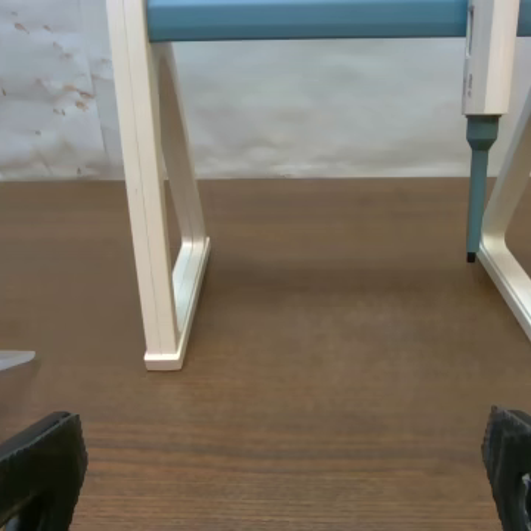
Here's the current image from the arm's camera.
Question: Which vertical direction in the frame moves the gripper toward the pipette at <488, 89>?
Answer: Up

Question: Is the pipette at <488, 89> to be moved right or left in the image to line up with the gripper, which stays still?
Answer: Left

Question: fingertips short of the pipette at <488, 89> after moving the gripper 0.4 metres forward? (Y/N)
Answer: N

